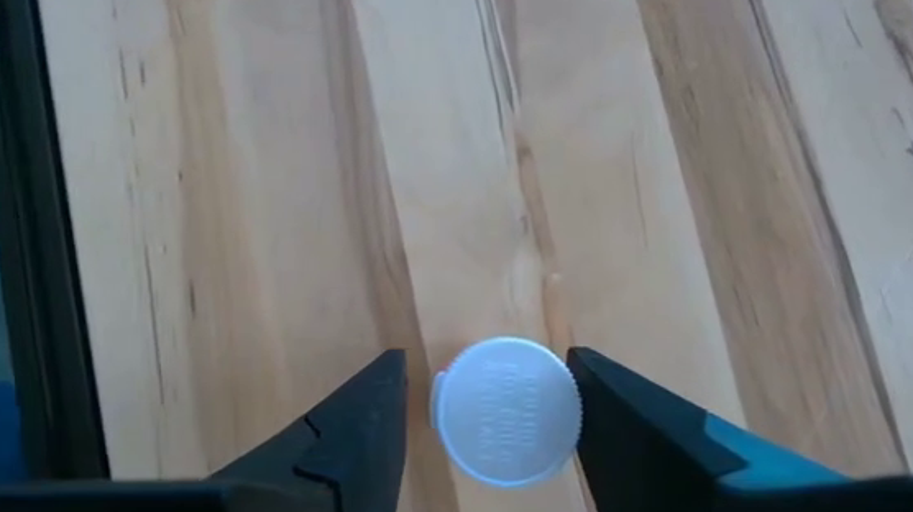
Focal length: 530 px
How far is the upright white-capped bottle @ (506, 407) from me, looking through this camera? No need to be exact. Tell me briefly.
Relative to the camera, the upright white-capped bottle @ (506, 407) sits at a depth of 4 in.

